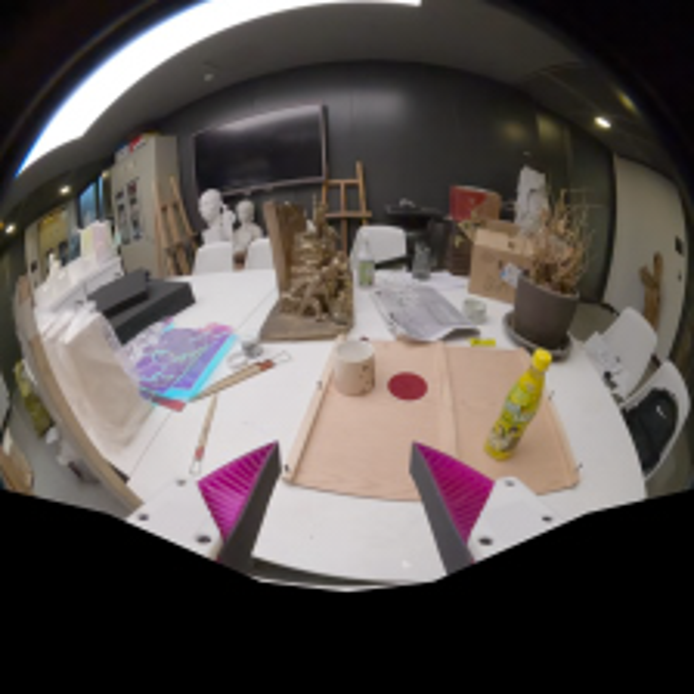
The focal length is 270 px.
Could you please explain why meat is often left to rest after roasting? Resting helps the meat hold on to its juices when it is carved.
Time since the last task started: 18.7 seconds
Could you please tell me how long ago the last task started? 18.7 seconds ago
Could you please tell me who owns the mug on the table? I can't tell from the photo.
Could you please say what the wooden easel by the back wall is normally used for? It is normally used to hold up a canvas or board while someone paints or draws.
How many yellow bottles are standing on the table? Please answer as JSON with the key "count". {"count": 1}
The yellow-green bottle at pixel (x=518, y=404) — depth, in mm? 351 millimeters
